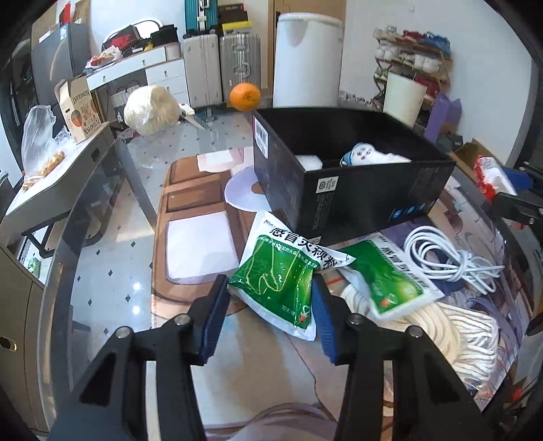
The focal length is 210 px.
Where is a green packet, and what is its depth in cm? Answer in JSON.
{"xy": [280, 261], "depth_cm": 12.1}
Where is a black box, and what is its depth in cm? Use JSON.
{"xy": [334, 204], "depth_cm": 12.6}
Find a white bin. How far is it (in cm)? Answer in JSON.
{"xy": [293, 77], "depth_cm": 32.8}
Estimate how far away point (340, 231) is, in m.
0.152
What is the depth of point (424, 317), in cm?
9.1
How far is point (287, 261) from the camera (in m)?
0.120
